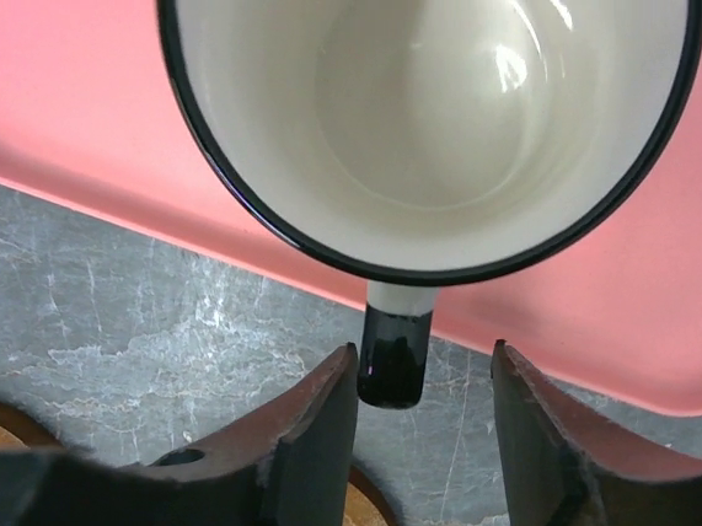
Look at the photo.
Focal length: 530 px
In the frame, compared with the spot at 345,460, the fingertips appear higher.
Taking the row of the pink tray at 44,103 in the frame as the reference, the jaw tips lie below it.
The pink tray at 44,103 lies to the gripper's left.
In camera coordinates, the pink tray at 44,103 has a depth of 0.178 m.
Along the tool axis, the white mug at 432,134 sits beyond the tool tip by 0.057 m.
